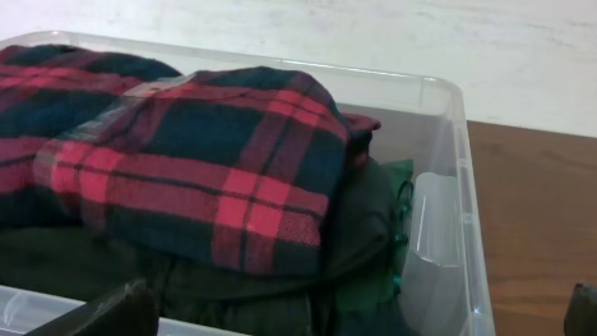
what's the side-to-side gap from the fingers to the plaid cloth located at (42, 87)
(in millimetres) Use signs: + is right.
-177

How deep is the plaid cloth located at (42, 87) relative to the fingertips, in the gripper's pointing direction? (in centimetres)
15.0

